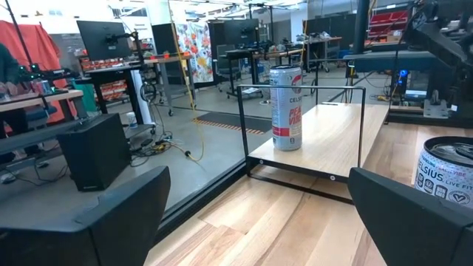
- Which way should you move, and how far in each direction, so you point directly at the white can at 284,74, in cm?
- right by 7 cm, then up by 1 cm
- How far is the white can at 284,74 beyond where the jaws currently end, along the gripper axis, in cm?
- 32 cm
